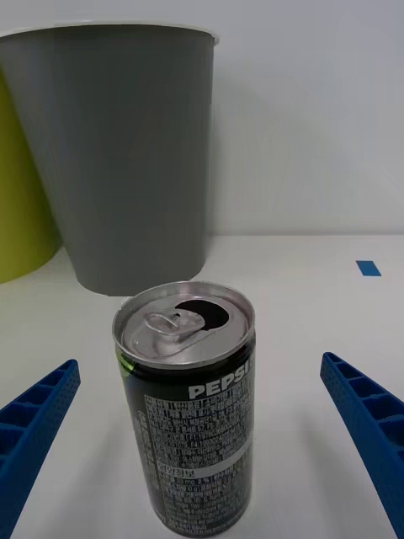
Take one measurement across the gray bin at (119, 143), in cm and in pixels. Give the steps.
Actual size: about 23.2 cm
Edges: (107, 24), (107, 294)
Size in pixels = 294 - 24 = 270 px
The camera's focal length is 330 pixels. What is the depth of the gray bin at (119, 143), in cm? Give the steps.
Distance = focal length * actual size / size in pixels = 330 * 23.2 / 270 = 28.4 cm
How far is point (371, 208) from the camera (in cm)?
44.3
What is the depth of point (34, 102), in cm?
25.9
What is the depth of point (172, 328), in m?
0.12
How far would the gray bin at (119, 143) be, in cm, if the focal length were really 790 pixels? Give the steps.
Distance = focal length * actual size / size in pixels = 790 * 23.2 / 270 = 67.9 cm
